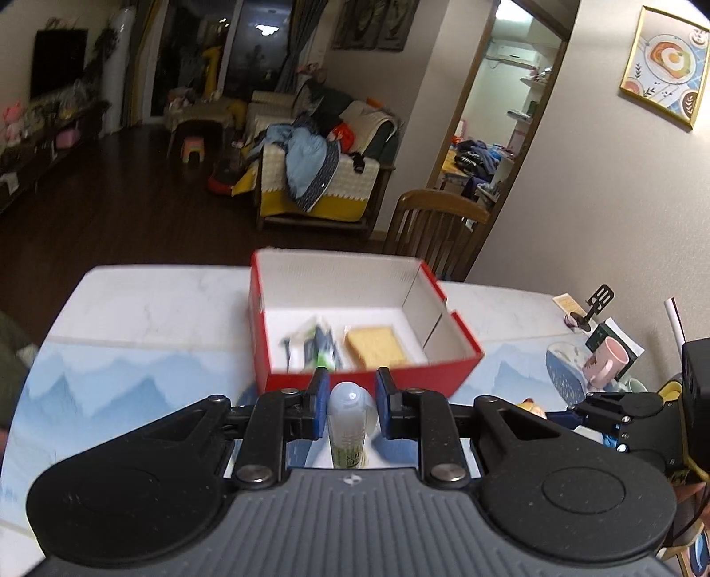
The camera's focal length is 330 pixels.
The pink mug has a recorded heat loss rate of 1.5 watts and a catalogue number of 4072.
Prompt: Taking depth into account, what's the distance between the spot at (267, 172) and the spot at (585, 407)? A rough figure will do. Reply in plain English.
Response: Close to 1843 mm.

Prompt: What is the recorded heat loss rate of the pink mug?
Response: The recorded heat loss rate of the pink mug is 1.5 watts.

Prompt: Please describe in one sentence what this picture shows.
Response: A black gripper holds a white-topped object above a table bearing a box and other household items, with a cluttered living area in the background.

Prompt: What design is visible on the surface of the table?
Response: The table surface bears a design resembling pale blue mountains on a white background.

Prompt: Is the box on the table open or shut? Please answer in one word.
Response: Open

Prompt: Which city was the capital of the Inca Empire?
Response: The capital of the Inca Empire was Cusco.

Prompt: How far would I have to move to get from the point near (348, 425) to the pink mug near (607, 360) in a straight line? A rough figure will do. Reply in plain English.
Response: roughly 687 mm

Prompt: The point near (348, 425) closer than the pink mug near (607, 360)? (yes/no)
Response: Yes.

